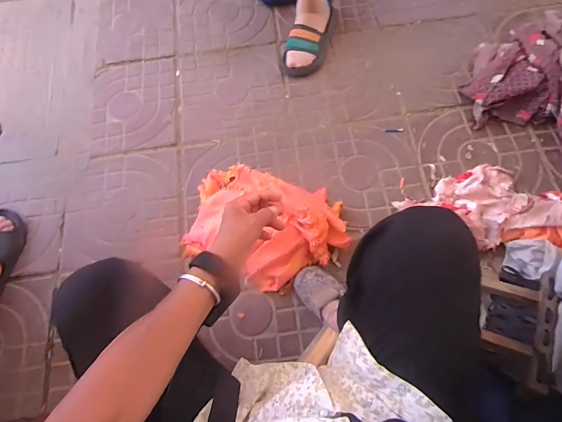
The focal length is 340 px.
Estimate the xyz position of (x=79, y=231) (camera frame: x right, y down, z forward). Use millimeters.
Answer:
(-512, 52, 853)

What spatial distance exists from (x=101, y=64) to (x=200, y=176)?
0.513m

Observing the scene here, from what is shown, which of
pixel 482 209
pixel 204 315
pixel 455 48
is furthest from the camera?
pixel 455 48

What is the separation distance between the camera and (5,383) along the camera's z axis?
28.25 inches

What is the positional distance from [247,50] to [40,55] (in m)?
0.663

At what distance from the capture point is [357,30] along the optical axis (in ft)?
3.431

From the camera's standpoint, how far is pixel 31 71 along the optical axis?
1.058 meters

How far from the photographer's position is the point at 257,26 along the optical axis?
1.058m

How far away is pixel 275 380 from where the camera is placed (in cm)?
45.9

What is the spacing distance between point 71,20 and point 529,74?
1359 millimetres

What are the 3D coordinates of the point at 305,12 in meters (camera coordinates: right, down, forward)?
(0.070, -0.556, 0.942)

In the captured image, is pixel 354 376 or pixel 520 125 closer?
pixel 354 376

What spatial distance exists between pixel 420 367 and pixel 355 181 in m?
0.557

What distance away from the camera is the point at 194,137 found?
3.132 feet

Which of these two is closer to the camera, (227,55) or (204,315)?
(204,315)

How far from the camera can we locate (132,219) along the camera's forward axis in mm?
863

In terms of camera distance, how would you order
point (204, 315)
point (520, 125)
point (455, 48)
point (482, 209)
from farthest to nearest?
point (455, 48)
point (520, 125)
point (482, 209)
point (204, 315)

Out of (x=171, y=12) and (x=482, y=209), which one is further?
(x=171, y=12)

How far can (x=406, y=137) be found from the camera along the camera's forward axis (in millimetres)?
918

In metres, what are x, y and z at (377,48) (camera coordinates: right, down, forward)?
(0.292, -0.490, 1.019)

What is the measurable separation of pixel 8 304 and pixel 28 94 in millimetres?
648

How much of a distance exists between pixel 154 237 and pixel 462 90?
2.994 feet

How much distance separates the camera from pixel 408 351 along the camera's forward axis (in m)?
0.387
